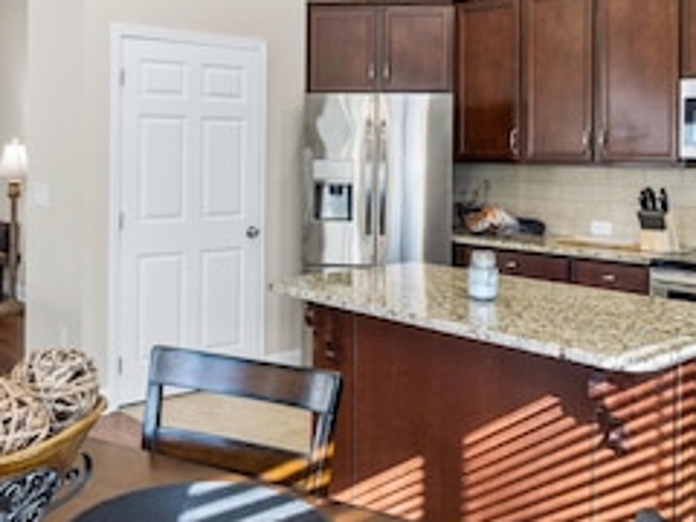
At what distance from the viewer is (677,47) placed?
13.3 feet

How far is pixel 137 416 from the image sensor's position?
4406 mm

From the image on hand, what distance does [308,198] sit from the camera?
16.2ft

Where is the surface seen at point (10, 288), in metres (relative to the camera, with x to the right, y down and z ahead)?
(-3.13, 0.23, 7.80)

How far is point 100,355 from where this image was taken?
4.37 metres

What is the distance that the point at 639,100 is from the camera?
13.9 feet

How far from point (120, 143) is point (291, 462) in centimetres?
288

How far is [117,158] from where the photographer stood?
14.0 ft

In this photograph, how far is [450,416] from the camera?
2.58 meters

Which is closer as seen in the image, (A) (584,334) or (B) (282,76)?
(A) (584,334)

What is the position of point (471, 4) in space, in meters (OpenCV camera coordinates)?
(0.73, -1.53, 4.90)

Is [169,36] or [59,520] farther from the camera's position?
[169,36]

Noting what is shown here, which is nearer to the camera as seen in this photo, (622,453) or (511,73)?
(622,453)

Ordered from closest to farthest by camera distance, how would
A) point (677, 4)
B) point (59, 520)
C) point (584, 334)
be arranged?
1. point (59, 520)
2. point (584, 334)
3. point (677, 4)

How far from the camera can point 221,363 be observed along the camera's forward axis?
6.00ft

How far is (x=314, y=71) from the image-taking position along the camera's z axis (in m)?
5.12

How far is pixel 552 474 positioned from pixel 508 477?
0.14 m

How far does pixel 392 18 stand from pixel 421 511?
3.21m

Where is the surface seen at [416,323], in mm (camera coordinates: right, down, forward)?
(186, 161, 2408)

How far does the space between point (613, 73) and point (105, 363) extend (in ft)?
9.79

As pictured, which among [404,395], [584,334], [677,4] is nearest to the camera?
[584,334]

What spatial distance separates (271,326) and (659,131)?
2.42 meters

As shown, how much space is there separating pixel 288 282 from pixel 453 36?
270 cm
